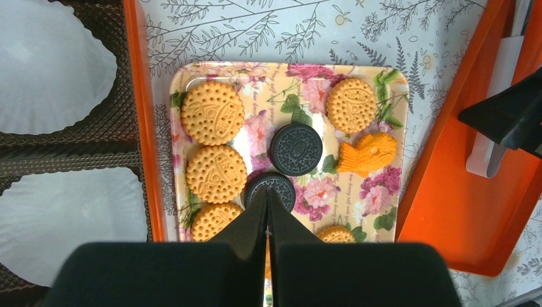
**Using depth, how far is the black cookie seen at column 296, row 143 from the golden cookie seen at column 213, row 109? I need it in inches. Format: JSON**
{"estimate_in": 2.9}

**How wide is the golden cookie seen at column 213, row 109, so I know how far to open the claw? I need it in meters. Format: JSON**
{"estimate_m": 0.047}

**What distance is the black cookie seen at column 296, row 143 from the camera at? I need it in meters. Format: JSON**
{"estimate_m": 0.231}

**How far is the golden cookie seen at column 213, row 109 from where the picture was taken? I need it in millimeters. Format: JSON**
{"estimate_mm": 208}

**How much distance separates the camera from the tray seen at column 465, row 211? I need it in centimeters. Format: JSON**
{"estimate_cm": 34.1}

